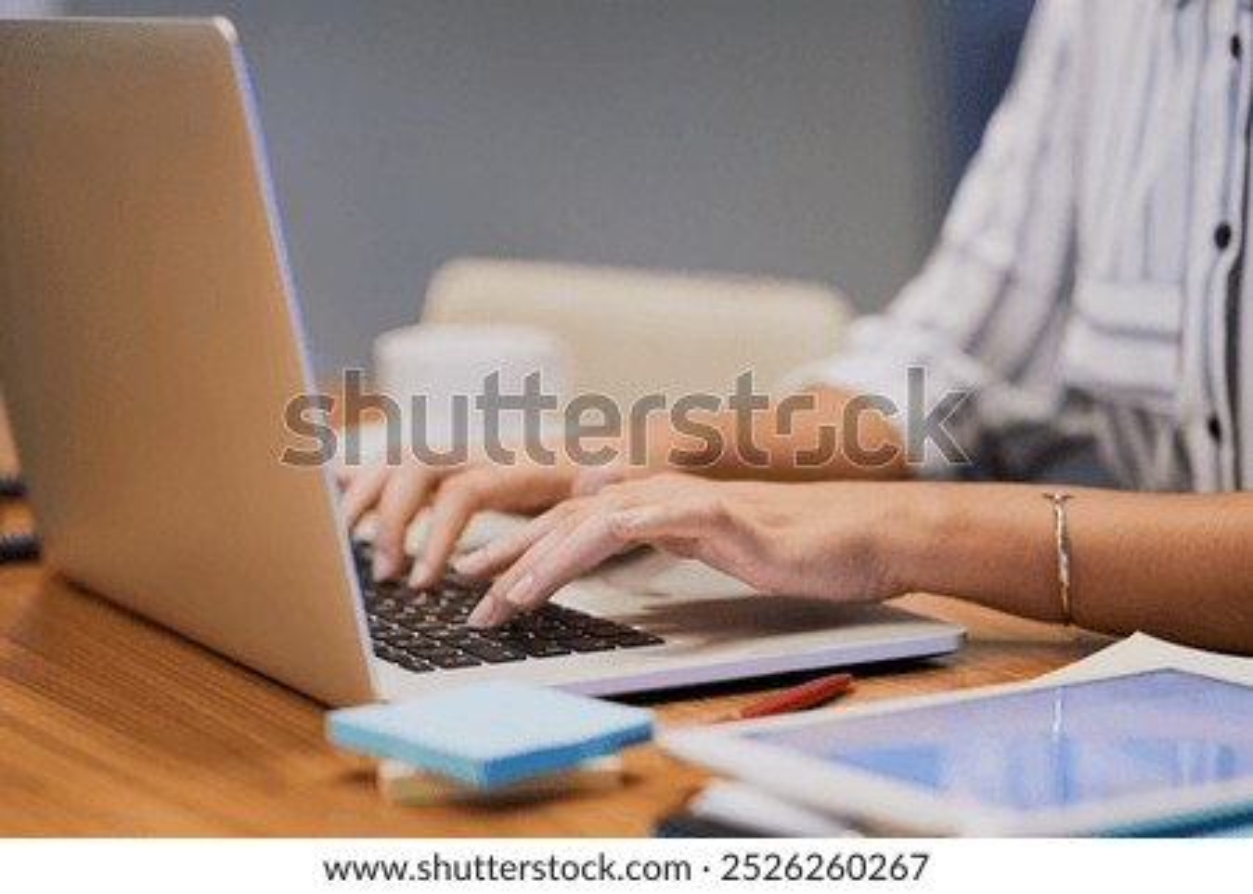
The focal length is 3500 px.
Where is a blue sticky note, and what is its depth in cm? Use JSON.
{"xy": [491, 731], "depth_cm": 110.0}
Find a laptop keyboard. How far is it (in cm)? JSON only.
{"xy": [463, 644], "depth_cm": 126.2}
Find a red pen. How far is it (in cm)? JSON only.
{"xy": [794, 697], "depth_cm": 120.4}
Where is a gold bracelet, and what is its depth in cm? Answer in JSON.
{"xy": [1062, 550], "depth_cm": 134.5}
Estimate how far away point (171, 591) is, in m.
1.34
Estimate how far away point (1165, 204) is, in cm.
171.0
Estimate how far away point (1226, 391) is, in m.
1.67
